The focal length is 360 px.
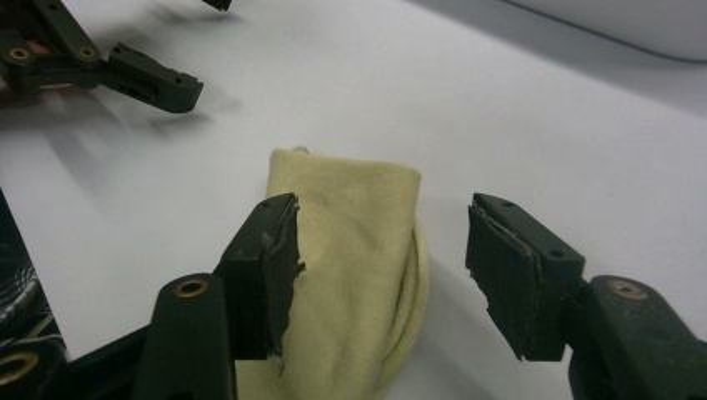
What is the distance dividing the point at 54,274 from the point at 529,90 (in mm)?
231

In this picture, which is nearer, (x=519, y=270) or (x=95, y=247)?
(x=519, y=270)

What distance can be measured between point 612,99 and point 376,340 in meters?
0.144

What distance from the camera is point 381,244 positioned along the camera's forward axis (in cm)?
11.7

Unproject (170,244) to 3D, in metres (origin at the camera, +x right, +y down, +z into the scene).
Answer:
(-0.080, 0.020, 0.158)

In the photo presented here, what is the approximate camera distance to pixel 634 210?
0.430 feet

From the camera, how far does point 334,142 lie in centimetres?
17.2

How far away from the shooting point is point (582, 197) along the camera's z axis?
137 millimetres

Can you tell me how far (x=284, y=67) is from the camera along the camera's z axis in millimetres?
206

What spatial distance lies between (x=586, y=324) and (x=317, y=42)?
0.651 feet

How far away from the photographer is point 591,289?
0.211 ft

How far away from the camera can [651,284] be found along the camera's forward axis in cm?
11.8

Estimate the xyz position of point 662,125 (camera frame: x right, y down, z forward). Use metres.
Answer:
(0.126, -0.030, 0.146)

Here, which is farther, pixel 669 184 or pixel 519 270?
pixel 669 184

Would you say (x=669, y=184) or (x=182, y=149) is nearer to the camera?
(x=669, y=184)

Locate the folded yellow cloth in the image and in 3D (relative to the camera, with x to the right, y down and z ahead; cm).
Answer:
(354, 250), at (0.0, 1.5, 10.6)

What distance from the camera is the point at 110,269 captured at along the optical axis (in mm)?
157

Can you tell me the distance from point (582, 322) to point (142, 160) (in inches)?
7.78
